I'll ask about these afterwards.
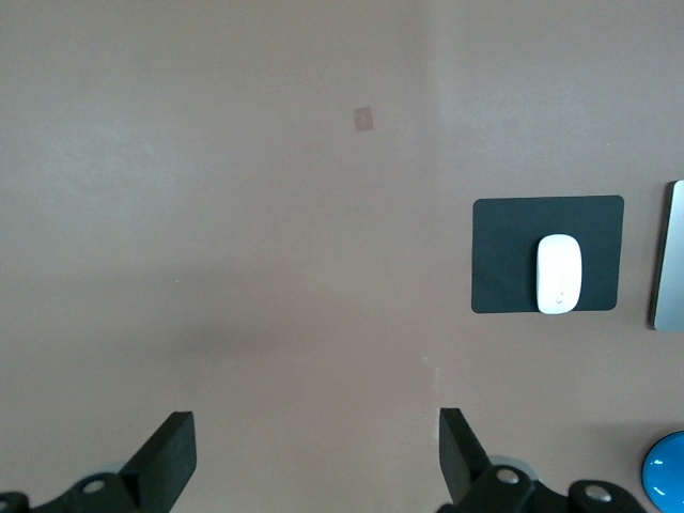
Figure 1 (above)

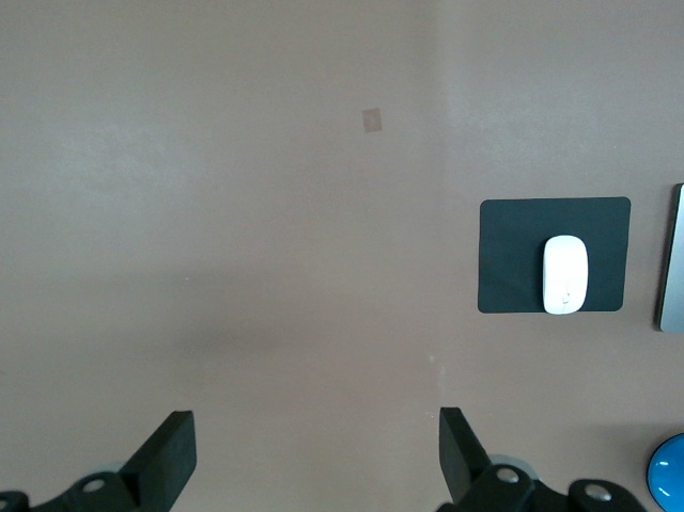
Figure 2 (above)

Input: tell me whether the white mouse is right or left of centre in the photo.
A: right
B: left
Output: A
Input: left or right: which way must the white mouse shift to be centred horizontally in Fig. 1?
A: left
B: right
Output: A
